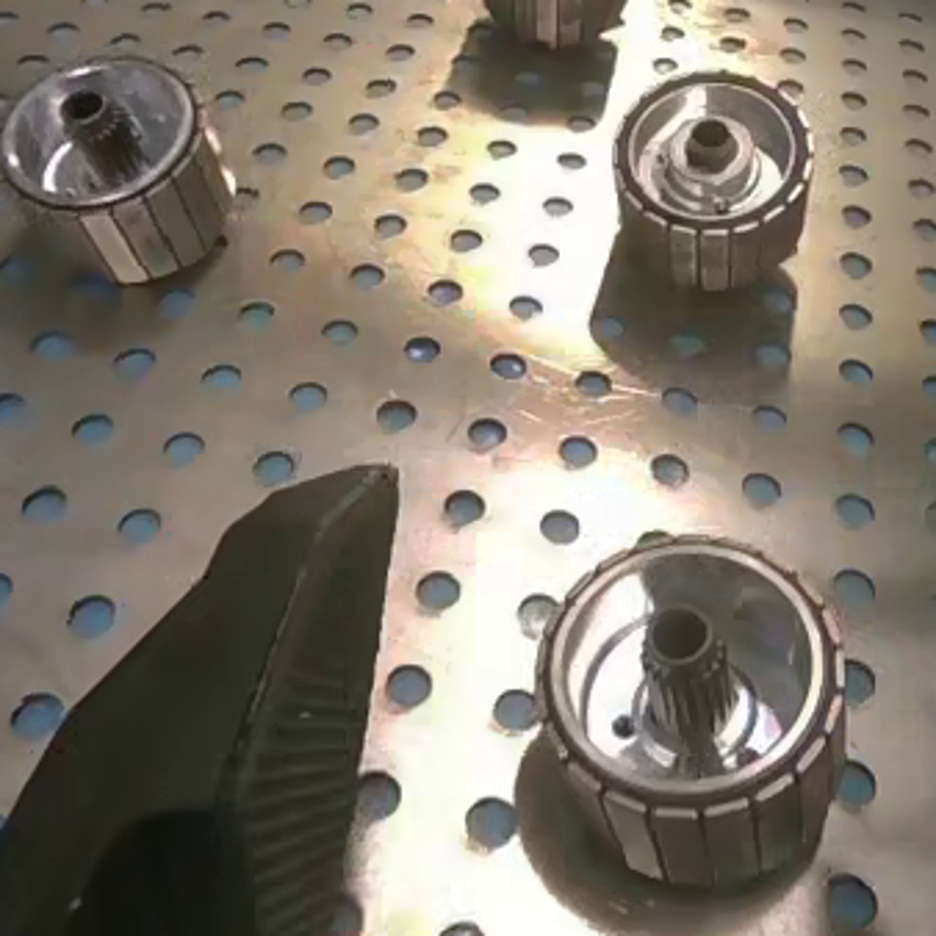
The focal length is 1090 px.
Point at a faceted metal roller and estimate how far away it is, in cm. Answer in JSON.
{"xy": [106, 145], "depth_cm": 17.9}
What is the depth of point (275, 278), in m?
0.195
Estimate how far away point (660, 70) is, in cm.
25.3
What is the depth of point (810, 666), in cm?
12.9
